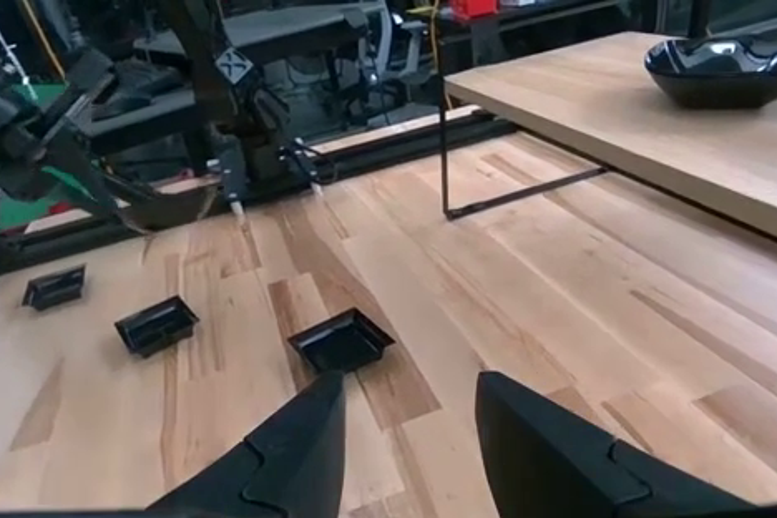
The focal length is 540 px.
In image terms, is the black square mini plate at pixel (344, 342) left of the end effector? yes
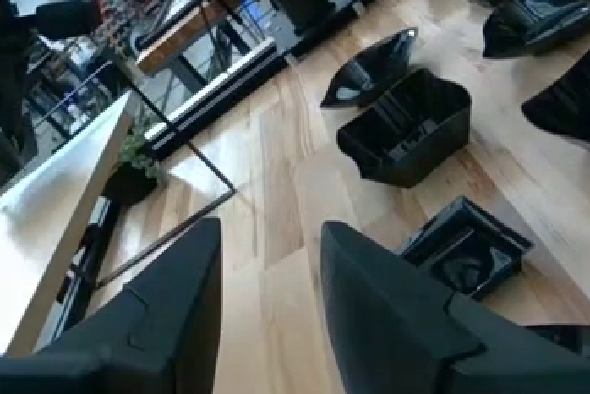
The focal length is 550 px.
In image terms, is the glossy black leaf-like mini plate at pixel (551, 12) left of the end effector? no
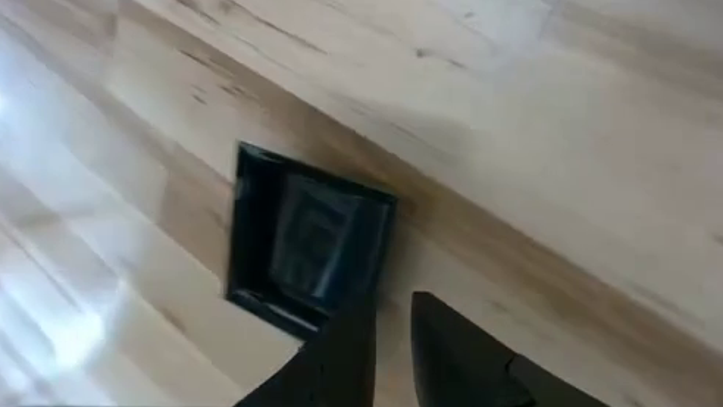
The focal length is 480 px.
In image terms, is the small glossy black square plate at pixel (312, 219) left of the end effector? yes
